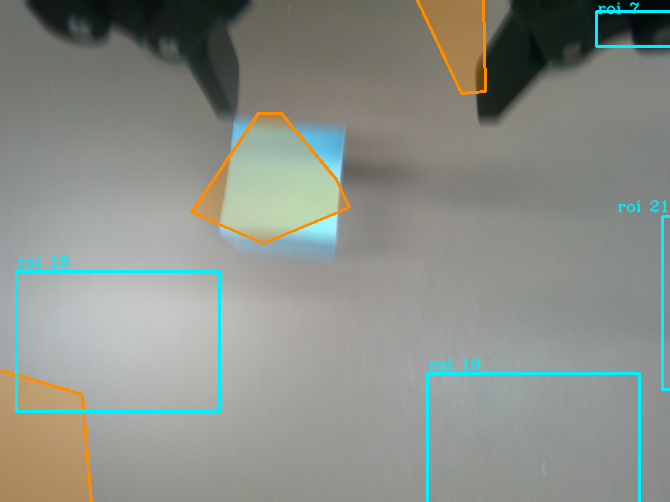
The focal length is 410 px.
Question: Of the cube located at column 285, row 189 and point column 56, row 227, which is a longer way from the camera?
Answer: point column 56, row 227

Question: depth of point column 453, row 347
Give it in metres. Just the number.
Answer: 0.249

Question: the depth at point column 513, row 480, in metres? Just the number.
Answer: 0.236

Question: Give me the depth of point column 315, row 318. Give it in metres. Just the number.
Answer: 0.252

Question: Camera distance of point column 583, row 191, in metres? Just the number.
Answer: 0.267

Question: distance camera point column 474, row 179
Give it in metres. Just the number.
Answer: 0.268

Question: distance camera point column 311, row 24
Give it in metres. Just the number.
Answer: 0.286

